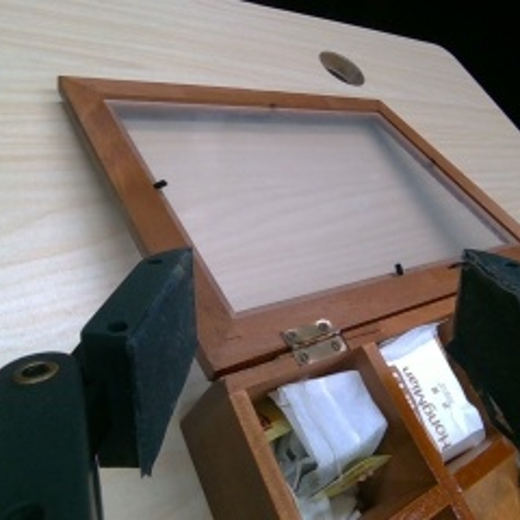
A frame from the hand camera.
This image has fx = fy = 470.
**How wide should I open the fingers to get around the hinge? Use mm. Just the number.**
15

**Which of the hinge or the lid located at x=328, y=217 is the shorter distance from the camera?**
hinge

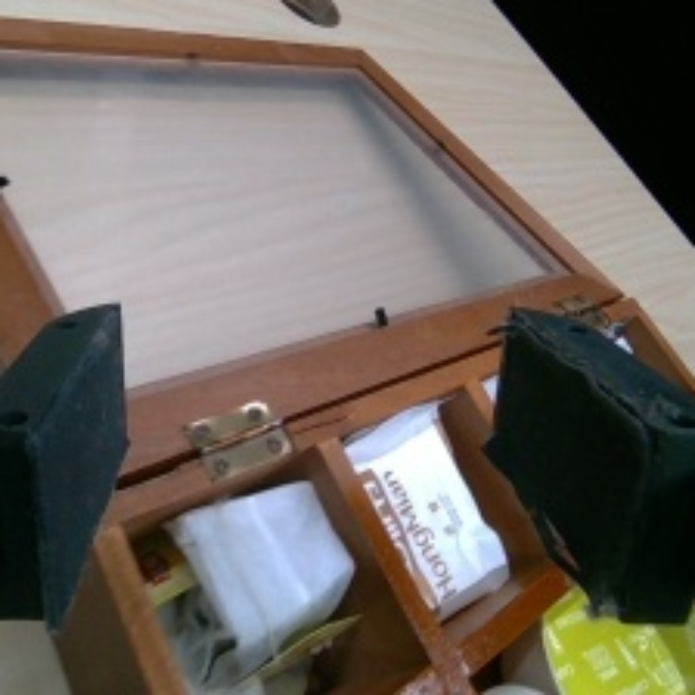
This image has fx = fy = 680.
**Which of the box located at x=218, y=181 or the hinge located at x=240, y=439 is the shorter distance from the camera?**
hinge

